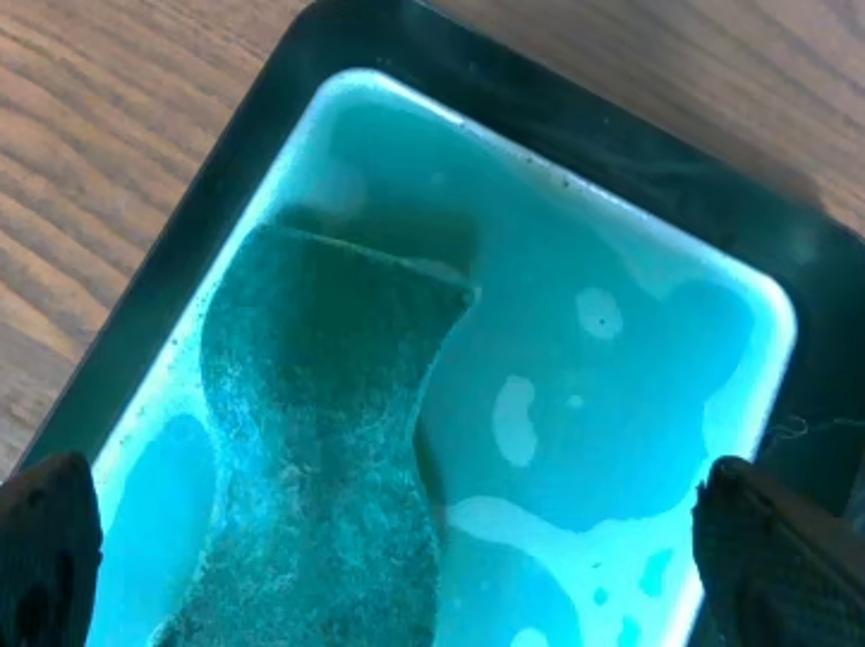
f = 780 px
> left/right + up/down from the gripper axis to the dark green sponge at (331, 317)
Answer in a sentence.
Move the gripper 17 mm to the left and 39 mm down.
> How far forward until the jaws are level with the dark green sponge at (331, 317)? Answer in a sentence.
The fingertips would come level with the dark green sponge at (331, 317) after a forward move of 100 mm.
